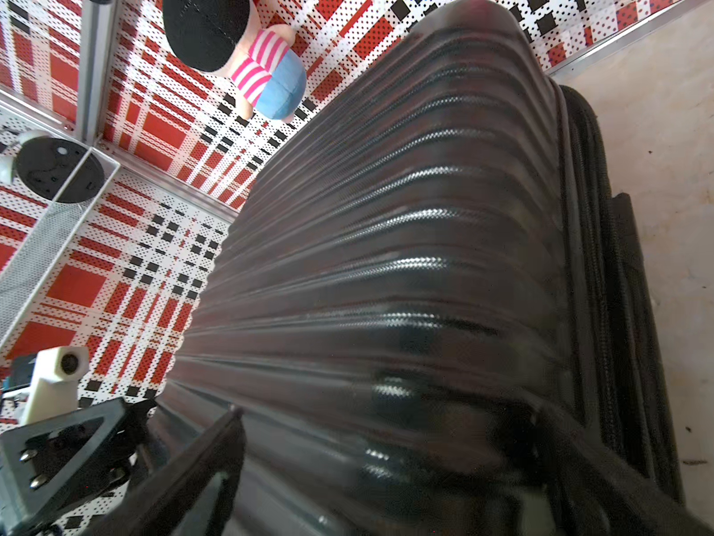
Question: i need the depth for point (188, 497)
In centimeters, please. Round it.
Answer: Approximately 8cm

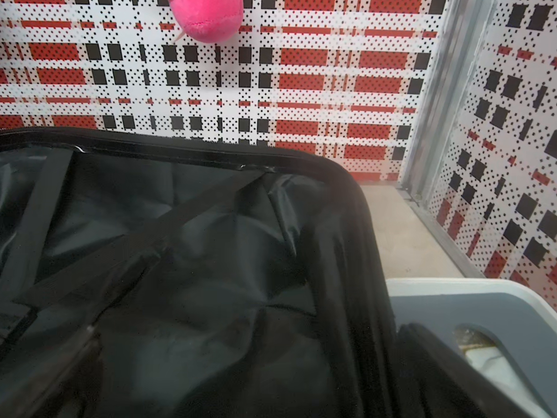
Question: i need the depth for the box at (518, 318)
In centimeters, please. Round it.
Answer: Approximately 26cm

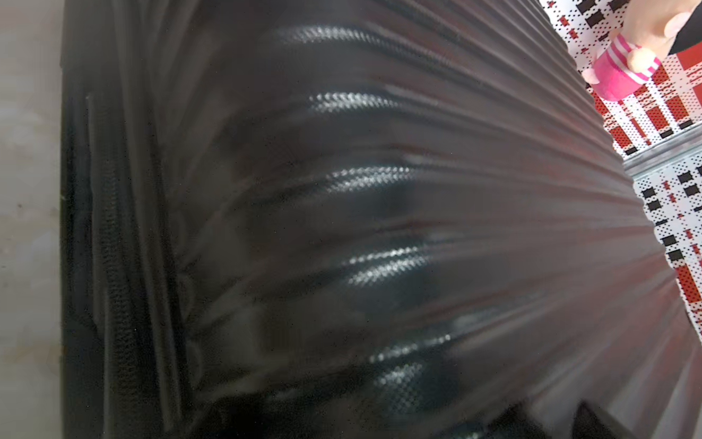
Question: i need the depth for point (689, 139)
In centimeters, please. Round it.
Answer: Approximately 63cm

